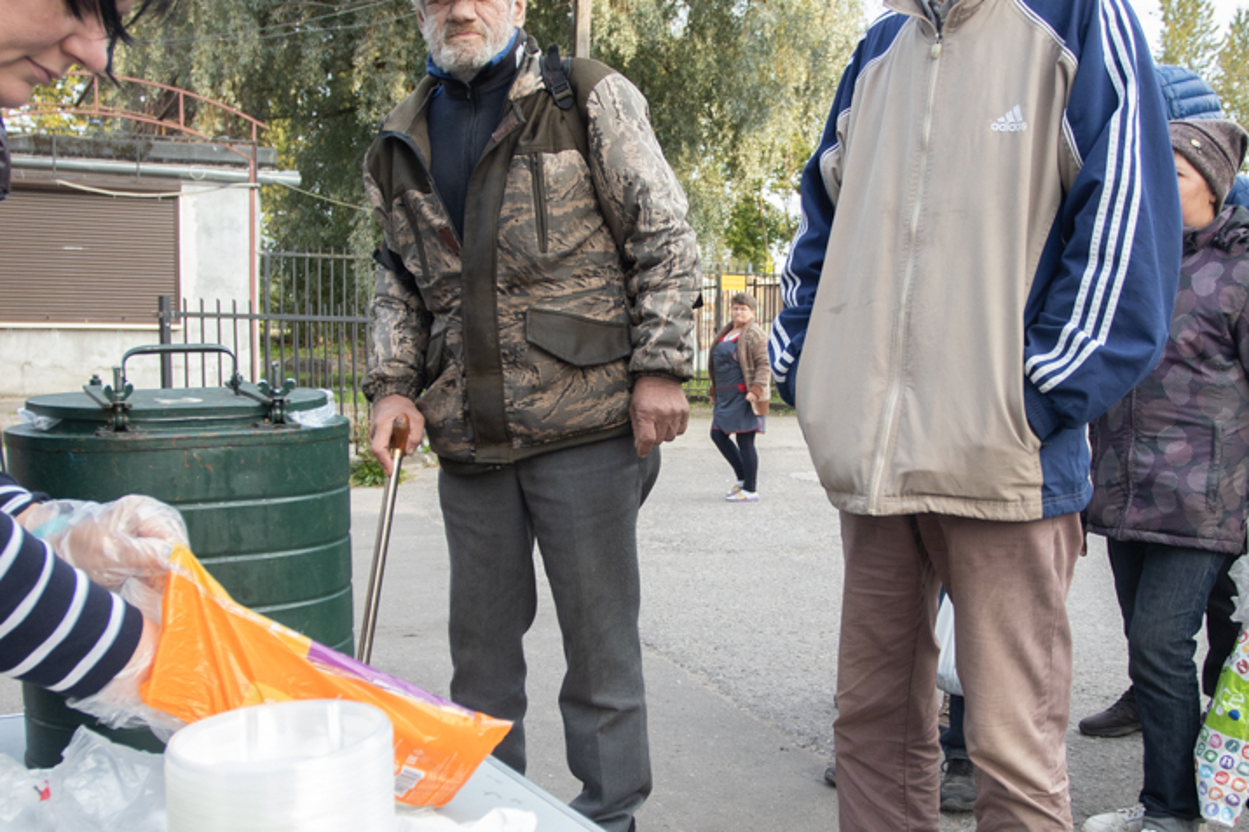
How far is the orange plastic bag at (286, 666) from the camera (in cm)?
141.5
